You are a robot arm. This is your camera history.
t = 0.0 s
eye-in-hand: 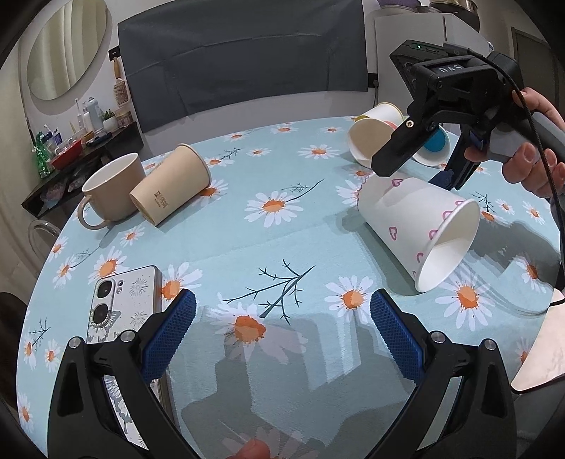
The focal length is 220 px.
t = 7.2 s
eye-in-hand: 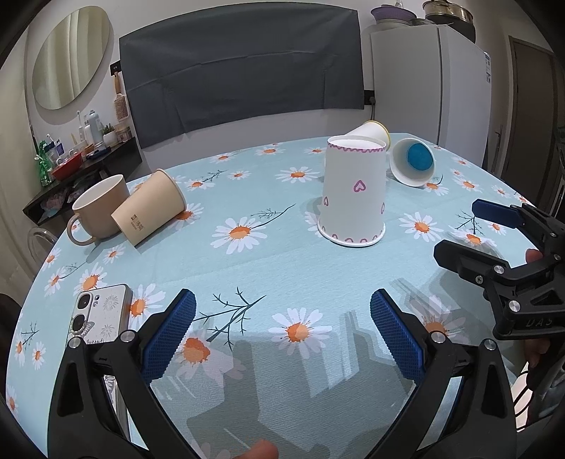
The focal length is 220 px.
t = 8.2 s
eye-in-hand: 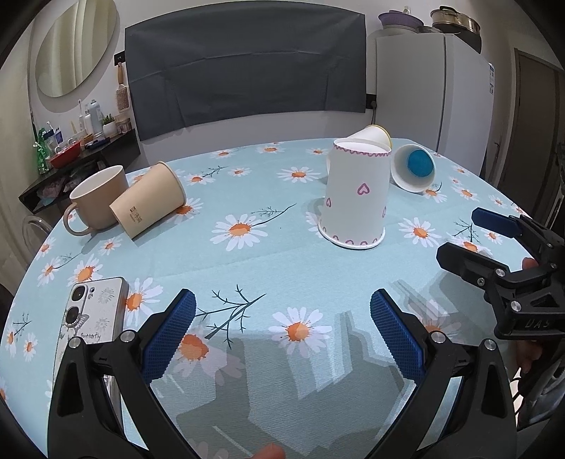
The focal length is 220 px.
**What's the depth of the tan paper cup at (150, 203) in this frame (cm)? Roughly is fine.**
Approximately 22 centimeters

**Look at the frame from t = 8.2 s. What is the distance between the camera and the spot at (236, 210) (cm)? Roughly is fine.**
Approximately 26 centimeters

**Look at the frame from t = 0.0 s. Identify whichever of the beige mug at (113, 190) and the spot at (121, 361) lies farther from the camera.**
The beige mug at (113, 190)

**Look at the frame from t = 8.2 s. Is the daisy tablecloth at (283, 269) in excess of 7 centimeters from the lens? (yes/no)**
Yes

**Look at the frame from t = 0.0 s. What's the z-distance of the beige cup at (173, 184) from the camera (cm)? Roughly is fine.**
Approximately 21 centimeters

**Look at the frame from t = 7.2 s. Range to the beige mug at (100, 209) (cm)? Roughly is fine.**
Approximately 22 centimeters

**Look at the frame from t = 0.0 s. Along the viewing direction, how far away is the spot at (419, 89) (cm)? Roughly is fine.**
Approximately 8 centimeters

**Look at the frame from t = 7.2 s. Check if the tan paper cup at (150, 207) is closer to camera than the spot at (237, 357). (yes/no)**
No

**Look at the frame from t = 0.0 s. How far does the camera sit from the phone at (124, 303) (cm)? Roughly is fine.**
Approximately 13 centimeters

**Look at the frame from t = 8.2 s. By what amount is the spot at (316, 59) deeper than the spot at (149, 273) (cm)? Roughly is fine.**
Approximately 60 centimeters

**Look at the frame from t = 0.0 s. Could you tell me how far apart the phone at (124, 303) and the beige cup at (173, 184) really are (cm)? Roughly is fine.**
Approximately 14 centimeters

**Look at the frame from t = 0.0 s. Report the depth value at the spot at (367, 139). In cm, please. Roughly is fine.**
Approximately 27 centimeters

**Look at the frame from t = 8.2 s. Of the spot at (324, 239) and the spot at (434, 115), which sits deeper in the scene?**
The spot at (434, 115)

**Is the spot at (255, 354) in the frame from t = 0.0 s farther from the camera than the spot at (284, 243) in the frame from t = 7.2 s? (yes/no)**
No

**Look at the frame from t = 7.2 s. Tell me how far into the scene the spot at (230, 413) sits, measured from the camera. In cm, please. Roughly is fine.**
Approximately 9 centimeters

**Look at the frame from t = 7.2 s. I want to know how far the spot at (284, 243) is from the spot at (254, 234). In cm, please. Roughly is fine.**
Approximately 4 centimeters

